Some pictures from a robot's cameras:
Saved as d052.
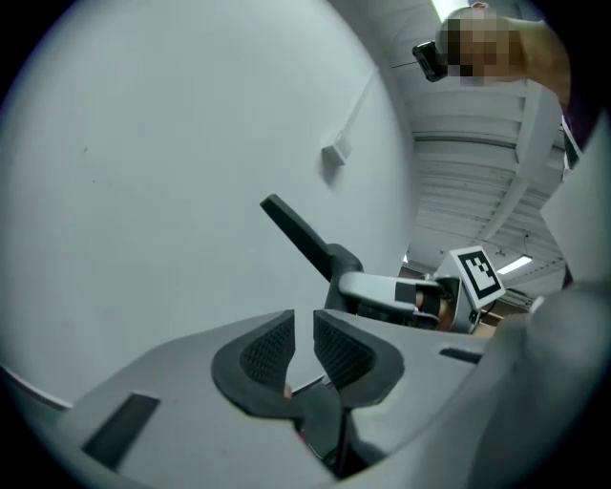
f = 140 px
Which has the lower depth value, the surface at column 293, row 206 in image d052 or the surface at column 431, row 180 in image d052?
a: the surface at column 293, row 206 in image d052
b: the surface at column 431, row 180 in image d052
a
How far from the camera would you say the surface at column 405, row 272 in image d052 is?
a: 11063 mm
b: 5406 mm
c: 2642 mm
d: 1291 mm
b
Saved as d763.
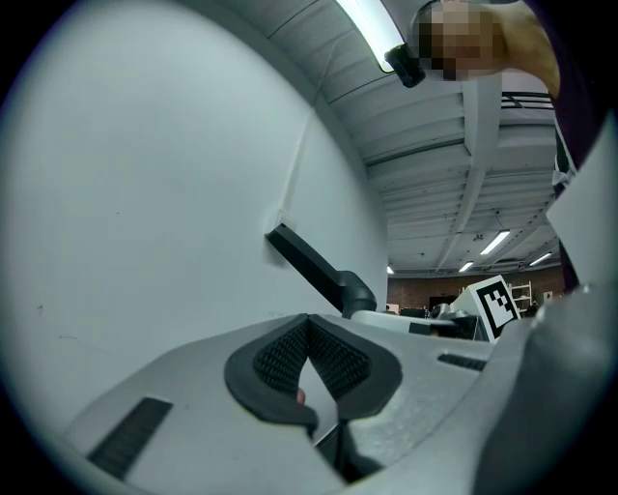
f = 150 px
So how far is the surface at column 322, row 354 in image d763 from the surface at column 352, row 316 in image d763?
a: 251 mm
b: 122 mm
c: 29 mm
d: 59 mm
d
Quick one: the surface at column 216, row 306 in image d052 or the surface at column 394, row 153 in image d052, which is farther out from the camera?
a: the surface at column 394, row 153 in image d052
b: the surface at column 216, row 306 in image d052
a
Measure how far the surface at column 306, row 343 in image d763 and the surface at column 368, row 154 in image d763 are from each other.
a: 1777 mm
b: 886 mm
a
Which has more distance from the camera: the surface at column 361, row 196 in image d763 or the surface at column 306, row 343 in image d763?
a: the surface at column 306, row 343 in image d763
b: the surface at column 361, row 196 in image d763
b
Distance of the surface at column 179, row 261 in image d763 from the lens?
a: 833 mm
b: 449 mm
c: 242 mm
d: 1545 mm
c
